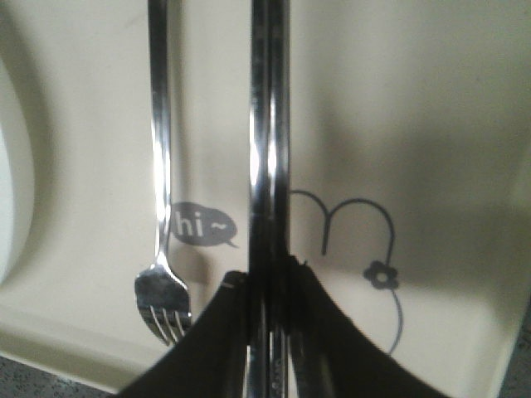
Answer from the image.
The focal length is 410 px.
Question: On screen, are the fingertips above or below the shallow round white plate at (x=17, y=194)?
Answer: below

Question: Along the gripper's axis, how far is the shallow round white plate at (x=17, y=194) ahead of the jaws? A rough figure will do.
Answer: 54 millimetres

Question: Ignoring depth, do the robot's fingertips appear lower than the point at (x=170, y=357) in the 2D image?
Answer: no

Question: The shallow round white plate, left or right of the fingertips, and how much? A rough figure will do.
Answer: 101 millimetres left

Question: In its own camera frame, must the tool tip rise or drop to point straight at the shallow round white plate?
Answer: up

